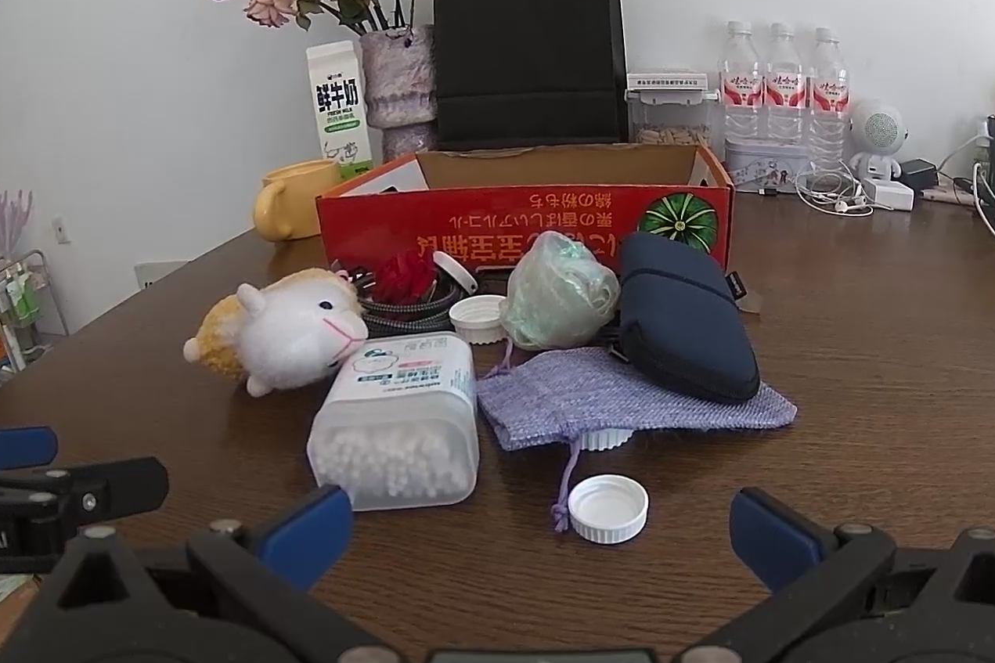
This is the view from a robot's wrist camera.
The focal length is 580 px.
- Width across the white cap seen at (609, 504), please. A rough figure will do.
- 30 millimetres.
- I'd like the distance from the camera to the purple cloth pouch seen at (565, 394). A rough figure will do.
- 254 millimetres.
- Is the dark blue case nearer to the camera than the white cap seen at (609, 504), or the other way round?
- The white cap.
